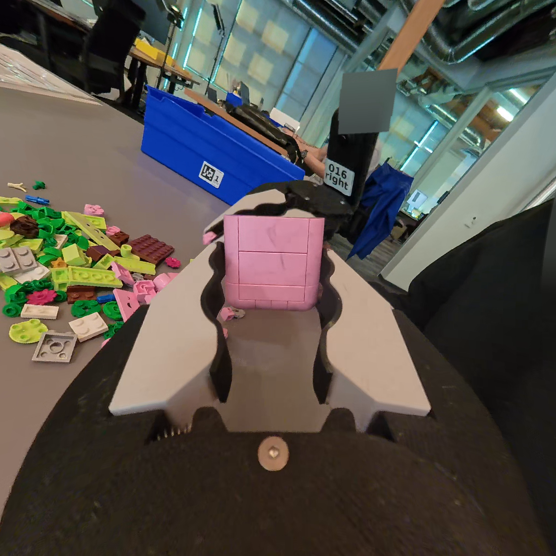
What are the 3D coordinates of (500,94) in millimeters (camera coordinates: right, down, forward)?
(2717, -2243, 3160)

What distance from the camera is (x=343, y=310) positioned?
3.61 inches

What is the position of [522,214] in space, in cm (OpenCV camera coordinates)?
(27.0, -7.0, 28.7)

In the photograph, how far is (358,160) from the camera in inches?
9.75

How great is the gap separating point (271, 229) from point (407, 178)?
8.022 ft

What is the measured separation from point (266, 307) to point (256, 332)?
125 millimetres

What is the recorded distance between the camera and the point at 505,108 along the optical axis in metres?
3.273

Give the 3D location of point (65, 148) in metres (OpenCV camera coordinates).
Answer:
(-0.277, -0.169, 0.337)

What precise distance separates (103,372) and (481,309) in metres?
0.300

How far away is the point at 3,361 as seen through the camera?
0.133 meters

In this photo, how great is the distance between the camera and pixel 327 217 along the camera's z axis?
25.7cm

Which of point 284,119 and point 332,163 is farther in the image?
point 284,119

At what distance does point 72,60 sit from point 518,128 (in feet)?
11.623

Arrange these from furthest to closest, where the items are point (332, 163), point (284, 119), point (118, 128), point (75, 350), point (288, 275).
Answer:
point (284, 119) > point (118, 128) > point (332, 163) > point (75, 350) > point (288, 275)

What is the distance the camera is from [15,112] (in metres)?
0.343

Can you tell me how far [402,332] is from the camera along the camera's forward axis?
0.083m

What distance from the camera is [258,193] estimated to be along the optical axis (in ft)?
0.839

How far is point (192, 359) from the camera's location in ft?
0.240

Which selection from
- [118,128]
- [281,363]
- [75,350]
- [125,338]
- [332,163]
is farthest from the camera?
[118,128]

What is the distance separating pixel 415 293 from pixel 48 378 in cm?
38.2

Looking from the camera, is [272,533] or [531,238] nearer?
[272,533]

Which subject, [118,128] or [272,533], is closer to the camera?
[272,533]

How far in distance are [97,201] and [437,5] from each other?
3.159 metres
